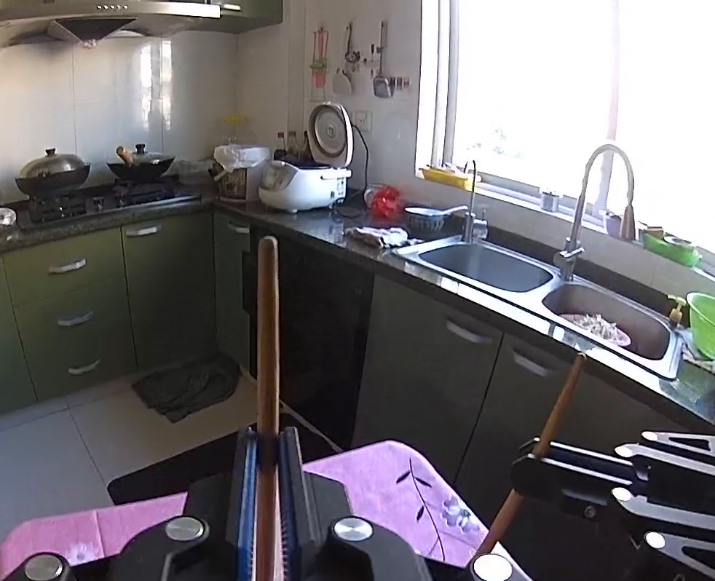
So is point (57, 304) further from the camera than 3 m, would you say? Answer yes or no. no
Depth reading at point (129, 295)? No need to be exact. 1.6 m
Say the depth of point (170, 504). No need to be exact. 0.5 m
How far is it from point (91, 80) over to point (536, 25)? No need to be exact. 1.9 m
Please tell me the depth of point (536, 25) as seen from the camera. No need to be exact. 1.3 m
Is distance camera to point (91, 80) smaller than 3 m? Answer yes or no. yes
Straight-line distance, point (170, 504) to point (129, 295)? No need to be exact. 1.3 m
